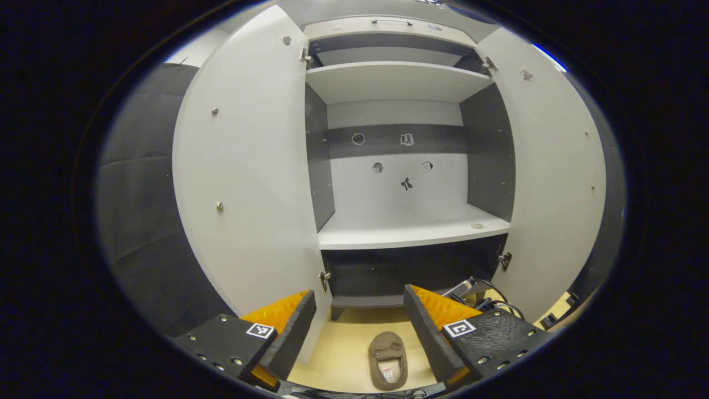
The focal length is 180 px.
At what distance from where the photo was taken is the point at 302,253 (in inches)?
11.23

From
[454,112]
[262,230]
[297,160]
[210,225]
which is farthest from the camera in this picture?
[454,112]

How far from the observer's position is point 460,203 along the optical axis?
21.42 inches

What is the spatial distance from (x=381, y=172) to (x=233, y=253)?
468 mm

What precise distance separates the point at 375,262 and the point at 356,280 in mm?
103

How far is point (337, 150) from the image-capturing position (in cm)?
52.3

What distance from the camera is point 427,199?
0.542 metres

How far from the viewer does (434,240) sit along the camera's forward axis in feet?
1.090

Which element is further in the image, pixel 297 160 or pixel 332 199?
pixel 332 199

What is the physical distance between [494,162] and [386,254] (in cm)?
45.7

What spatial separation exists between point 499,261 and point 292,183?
0.546 meters

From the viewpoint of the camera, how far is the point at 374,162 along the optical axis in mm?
523

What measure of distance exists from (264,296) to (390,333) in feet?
1.128

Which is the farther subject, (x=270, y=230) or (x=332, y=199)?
(x=332, y=199)

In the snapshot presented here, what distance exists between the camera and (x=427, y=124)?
1.606 ft

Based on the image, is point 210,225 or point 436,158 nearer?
point 210,225

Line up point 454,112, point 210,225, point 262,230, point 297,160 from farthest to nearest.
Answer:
point 454,112
point 297,160
point 262,230
point 210,225

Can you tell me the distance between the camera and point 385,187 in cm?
53.7

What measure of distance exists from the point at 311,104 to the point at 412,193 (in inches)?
16.39

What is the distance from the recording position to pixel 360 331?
1.108ft

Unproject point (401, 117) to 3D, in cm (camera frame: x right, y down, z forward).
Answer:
(14.9, -30.6, 49.2)

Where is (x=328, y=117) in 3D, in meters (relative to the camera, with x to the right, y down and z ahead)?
(-0.088, -0.312, 0.511)

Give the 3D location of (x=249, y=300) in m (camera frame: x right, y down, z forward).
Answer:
(-0.113, 0.119, 0.136)
